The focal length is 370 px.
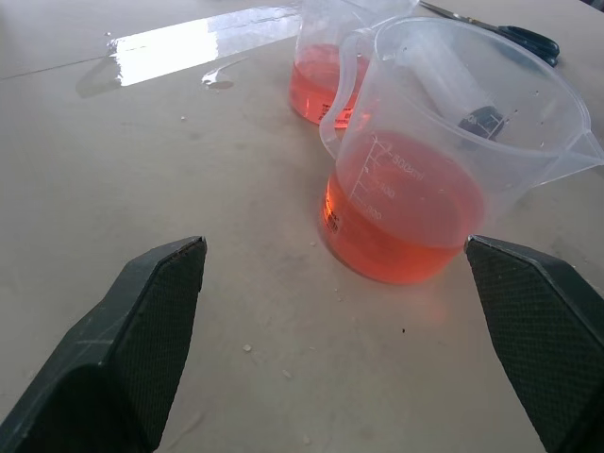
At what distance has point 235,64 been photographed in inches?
11.30

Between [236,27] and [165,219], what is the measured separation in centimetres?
21.3

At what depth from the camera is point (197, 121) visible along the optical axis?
9.53 inches

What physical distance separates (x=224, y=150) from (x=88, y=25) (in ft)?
0.52

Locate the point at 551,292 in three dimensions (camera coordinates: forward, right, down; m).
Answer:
(0.066, 0.044, 0.011)

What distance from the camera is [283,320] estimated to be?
173mm

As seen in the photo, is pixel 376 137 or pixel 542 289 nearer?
pixel 542 289

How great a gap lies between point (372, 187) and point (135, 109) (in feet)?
0.55

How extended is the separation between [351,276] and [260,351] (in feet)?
0.20

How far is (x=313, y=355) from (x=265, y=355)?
0.02 metres

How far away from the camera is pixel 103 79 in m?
0.25

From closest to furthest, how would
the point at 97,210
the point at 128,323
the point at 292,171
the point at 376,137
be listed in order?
the point at 128,323, the point at 376,137, the point at 97,210, the point at 292,171

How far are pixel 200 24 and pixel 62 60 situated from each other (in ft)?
0.38

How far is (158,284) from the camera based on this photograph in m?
0.07

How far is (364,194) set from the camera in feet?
0.53

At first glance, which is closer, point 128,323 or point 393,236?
point 128,323

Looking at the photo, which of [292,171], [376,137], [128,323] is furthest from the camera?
[292,171]

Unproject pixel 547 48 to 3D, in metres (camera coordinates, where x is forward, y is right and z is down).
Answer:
(0.414, 0.272, -0.201)

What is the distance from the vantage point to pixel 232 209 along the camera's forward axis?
0.20 metres

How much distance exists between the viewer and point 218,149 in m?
0.23

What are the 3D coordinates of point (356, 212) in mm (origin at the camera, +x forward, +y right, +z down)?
(170, 24, -7)

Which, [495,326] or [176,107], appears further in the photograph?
[176,107]

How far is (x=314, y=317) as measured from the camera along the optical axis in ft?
0.58
